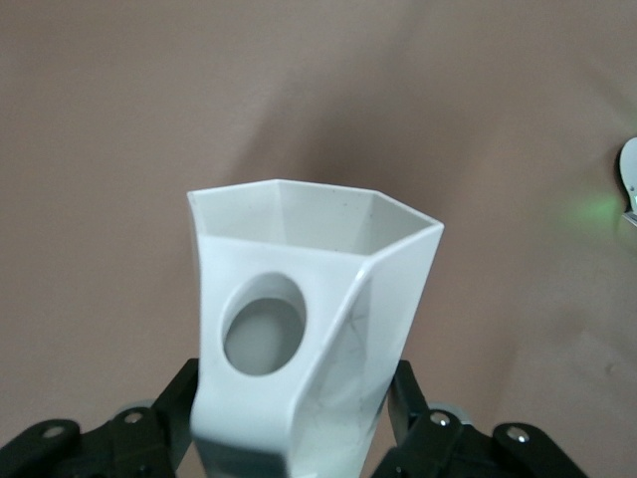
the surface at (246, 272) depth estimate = 0.107 metres
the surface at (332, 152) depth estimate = 0.533 metres
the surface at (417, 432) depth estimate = 0.106 metres
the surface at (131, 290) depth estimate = 0.429 metres
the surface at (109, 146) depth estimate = 0.444 metres
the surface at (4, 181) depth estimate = 0.406 metres
